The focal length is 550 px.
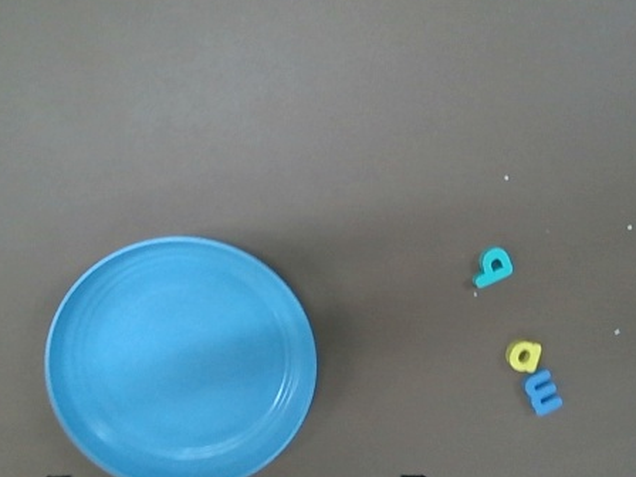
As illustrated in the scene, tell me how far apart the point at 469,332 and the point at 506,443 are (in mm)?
107

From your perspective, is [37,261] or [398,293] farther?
[398,293]

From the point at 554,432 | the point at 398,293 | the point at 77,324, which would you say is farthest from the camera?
the point at 554,432

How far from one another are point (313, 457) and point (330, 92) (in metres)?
0.288

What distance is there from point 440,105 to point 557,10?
109 millimetres

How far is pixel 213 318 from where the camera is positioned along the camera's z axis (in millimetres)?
408

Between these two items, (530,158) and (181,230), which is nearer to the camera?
(181,230)

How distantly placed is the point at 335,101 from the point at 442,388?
243 millimetres

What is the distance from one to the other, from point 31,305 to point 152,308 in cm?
9.1

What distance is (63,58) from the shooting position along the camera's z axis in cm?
37.6

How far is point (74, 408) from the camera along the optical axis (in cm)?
38.9

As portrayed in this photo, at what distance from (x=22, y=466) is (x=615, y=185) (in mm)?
519

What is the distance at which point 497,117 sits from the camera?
43.2 centimetres

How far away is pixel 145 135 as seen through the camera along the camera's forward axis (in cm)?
39.1

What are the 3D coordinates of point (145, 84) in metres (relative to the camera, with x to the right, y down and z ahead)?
(-0.122, -0.108, 0.387)

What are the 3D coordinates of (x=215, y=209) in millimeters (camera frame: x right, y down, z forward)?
(-77, -21, 406)

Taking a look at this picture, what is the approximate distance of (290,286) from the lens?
0.421 meters

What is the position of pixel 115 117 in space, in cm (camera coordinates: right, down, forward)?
(-14.4, -8.6, 38.6)

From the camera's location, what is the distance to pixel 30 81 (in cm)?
37.4

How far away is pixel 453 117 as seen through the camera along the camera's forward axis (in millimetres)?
426

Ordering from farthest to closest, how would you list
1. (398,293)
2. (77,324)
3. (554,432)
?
(554,432) → (398,293) → (77,324)

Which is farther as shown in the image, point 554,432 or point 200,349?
point 554,432

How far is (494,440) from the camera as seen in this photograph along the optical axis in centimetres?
46.7
